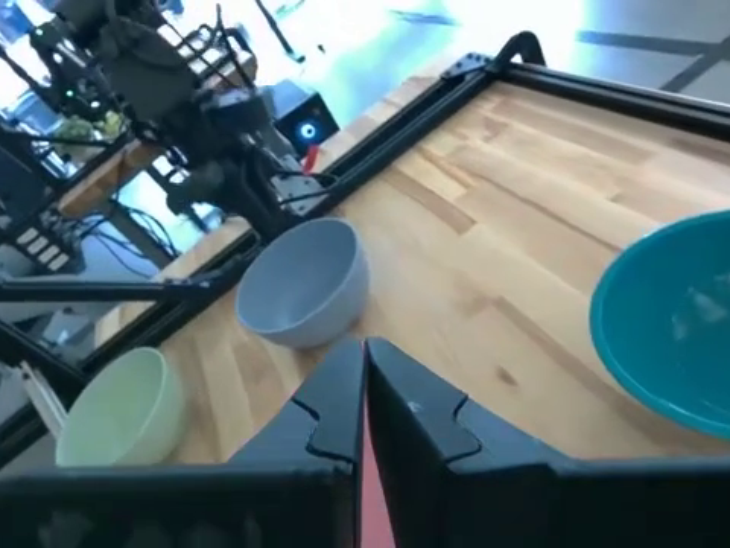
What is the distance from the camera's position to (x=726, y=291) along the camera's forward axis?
33.2 centimetres

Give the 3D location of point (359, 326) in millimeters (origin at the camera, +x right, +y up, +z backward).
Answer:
(-7, -54, -511)

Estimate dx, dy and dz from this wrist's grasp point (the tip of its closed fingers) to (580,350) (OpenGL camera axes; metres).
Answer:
(0.159, -0.039, -0.274)

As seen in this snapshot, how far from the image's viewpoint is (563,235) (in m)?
0.463

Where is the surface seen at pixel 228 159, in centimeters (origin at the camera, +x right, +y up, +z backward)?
(-13.9, 11.7, -49.3)

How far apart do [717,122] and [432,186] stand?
27.5 cm

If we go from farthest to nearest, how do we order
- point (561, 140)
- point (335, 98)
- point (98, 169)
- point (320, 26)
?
point (320, 26), point (335, 98), point (98, 169), point (561, 140)

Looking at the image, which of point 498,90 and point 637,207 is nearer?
point 637,207

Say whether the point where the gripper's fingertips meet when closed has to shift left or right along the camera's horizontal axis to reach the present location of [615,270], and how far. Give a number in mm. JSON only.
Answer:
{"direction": "right", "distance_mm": 162}

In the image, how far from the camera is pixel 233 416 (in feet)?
1.679

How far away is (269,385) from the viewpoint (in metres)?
0.517

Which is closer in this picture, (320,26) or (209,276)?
(209,276)

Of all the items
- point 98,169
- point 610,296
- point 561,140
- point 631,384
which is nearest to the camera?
point 631,384

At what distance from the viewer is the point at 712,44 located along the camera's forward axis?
185.5 cm

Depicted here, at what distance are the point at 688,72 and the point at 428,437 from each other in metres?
2.208

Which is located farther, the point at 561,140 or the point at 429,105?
the point at 429,105

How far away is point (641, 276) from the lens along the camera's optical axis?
0.338m

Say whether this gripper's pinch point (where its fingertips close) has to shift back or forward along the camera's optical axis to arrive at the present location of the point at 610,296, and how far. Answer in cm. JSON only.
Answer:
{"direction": "forward", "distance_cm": 22.1}

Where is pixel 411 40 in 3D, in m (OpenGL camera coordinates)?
(0.302, 1.549, -3.302)

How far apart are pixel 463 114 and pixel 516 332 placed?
0.372 m

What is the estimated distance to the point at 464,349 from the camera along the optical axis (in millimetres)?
433

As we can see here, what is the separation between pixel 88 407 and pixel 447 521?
59.1cm

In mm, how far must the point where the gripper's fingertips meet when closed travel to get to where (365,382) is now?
23

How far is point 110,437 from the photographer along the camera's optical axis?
0.533m

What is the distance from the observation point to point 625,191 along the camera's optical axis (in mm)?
462

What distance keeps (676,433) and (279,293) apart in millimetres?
381

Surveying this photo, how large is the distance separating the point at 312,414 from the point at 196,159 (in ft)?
1.484
